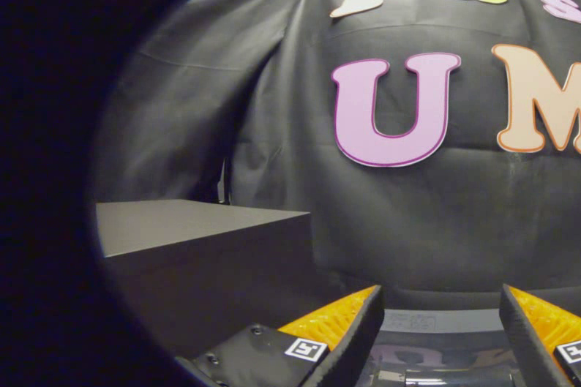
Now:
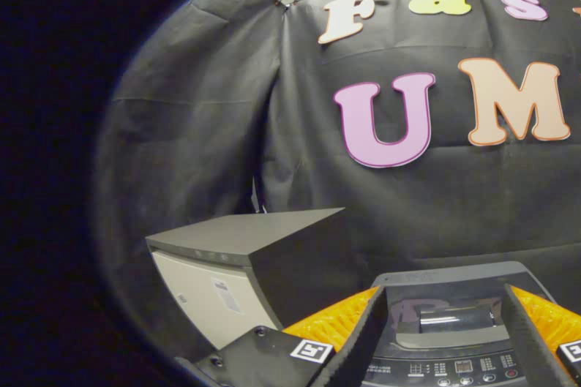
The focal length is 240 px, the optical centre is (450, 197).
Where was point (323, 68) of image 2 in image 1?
[329, 43]
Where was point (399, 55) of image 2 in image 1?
[419, 33]
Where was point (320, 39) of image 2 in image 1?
[333, 13]
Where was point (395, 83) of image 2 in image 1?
[410, 62]
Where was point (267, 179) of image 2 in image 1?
[237, 164]
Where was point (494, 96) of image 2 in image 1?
[532, 92]
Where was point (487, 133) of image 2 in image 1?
[521, 136]
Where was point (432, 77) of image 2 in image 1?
[457, 60]
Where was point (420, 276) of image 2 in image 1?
[408, 320]
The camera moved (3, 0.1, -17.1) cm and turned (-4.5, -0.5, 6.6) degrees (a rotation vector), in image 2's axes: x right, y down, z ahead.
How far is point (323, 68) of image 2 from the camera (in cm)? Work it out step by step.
Same point in image 1: (329, 43)
Lens distortion: too large to triangulate
Estimated depth ≈ 60.4 cm
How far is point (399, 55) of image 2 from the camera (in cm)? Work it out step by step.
Same point in image 1: (419, 33)
Lens distortion: too large to triangulate
Estimated depth ≈ 60.2 cm
